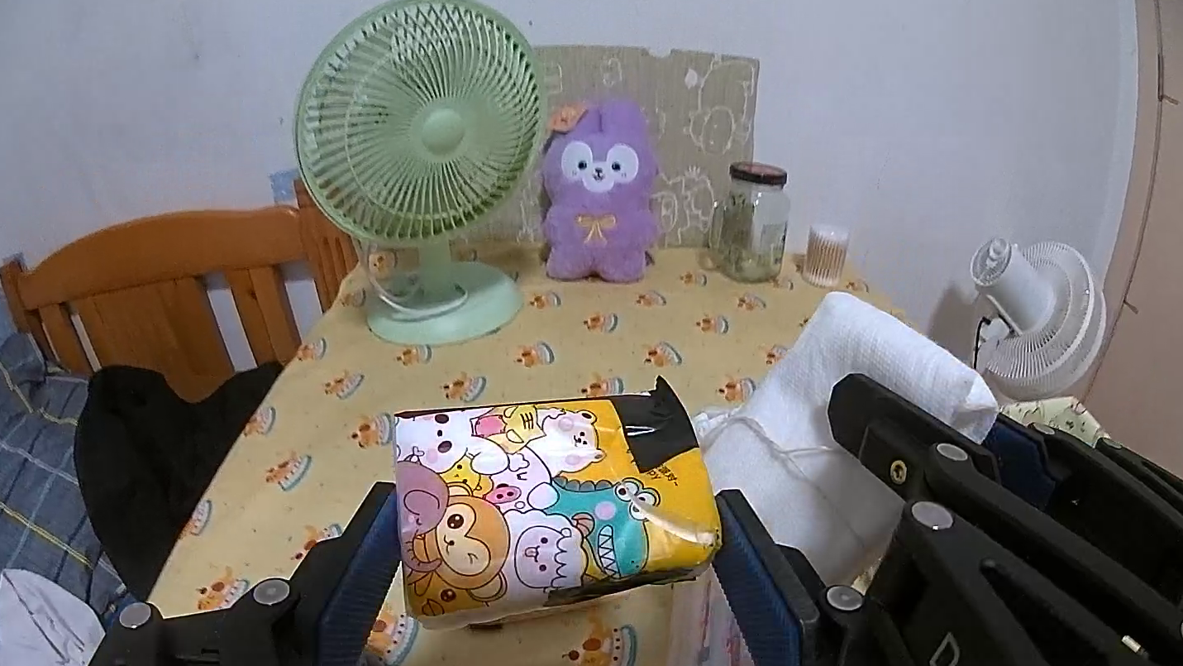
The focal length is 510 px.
How far away does the cartoon-printed tissue pack seen at [522, 505] sit from the point where this was shot?

10.7 cm

Depth estimate for the purple plush bunny, please.

56.1 cm

The green fan — depth?

34.4 cm

I'm about to grab the purple plush bunny. How wide is it?

12.2 cm

